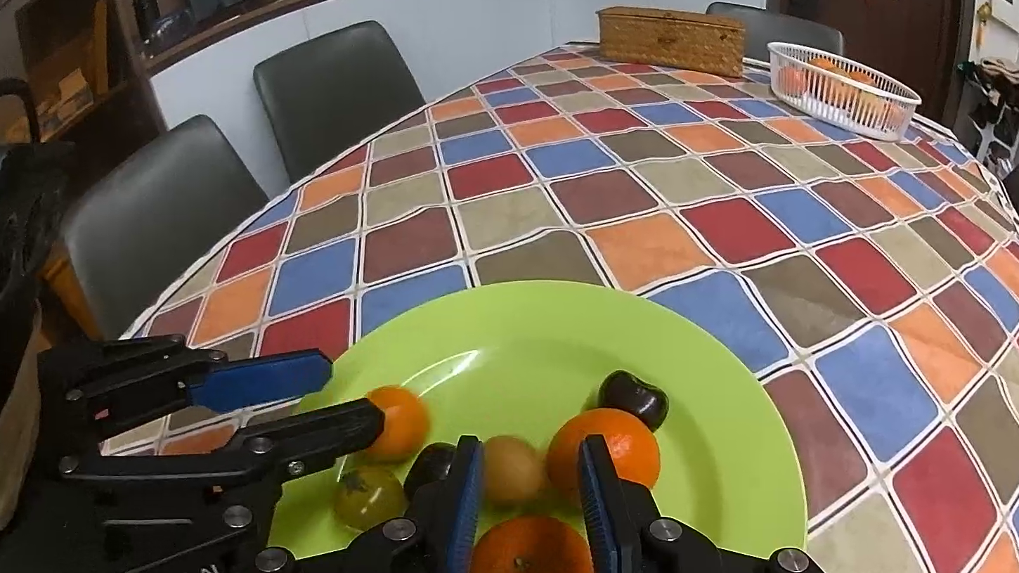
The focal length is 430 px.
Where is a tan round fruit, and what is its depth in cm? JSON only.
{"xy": [514, 467], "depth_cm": 14.9}
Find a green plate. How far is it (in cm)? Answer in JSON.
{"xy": [498, 358], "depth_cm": 20.6}
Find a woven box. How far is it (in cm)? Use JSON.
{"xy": [698, 41], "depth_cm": 55.7}
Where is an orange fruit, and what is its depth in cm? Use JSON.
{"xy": [530, 568], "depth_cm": 11.5}
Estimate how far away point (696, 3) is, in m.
1.206
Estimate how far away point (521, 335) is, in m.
0.209
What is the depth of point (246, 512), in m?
0.080
